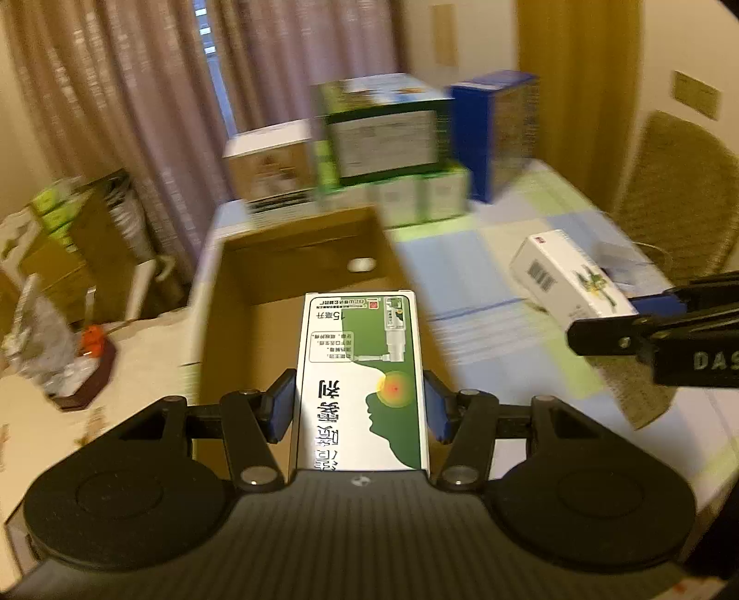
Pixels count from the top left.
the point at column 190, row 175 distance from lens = 144 centimetres
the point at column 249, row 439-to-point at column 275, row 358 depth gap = 37 centimetres
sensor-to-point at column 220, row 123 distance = 131 centimetres
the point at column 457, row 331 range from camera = 44 centimetres
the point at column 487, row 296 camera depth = 48 centimetres
